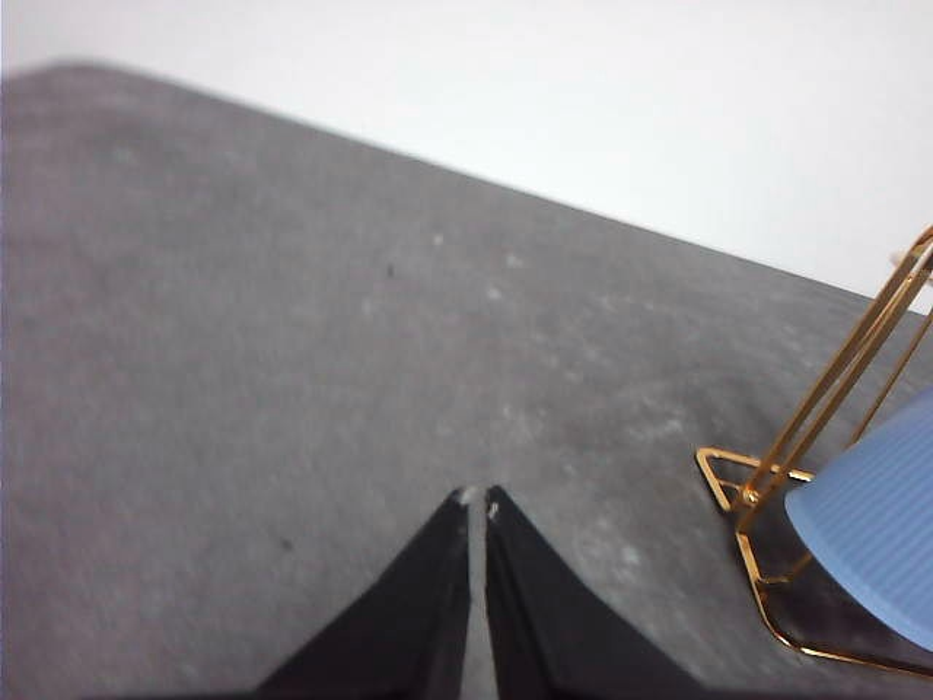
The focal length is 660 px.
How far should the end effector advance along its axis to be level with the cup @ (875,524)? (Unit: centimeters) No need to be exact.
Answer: 11 cm
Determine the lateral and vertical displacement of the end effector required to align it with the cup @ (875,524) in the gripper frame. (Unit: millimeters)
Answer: 149 mm right; 79 mm down
